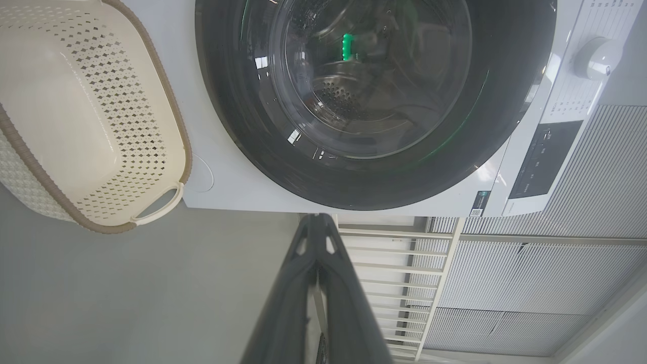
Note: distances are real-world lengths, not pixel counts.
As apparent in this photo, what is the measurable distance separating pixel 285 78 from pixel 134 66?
23.2 centimetres

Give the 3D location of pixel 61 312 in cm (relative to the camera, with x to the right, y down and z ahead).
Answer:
(-38.6, 19.3, 34.3)

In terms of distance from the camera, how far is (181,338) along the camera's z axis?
23.64 inches

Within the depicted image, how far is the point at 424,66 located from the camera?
37.2 cm

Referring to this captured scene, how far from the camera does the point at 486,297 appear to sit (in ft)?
5.170

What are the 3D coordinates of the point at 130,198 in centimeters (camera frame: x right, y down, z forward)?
(-31.0, 2.6, 39.1)

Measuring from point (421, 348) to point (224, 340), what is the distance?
5.524 ft

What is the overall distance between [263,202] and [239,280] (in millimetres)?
503

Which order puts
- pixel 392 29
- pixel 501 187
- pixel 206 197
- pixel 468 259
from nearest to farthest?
pixel 392 29, pixel 501 187, pixel 206 197, pixel 468 259

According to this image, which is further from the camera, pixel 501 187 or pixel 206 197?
pixel 206 197

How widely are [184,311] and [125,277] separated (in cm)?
22.0

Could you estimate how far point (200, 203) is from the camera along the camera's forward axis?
1.879 feet

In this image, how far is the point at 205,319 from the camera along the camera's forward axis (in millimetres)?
701

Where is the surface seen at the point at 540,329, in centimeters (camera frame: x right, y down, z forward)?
(151.7, 103.7, 167.3)

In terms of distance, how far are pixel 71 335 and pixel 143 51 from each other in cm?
44.4

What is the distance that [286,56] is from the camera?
392 mm

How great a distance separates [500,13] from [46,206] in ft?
1.873

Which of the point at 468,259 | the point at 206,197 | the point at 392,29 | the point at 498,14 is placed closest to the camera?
the point at 498,14

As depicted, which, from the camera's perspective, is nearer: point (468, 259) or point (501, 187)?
point (501, 187)

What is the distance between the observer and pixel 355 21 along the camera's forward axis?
36.3 cm

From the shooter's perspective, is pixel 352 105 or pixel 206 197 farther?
pixel 206 197

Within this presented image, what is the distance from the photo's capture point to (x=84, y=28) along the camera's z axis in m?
0.309

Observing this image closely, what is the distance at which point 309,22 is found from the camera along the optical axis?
36.6 cm
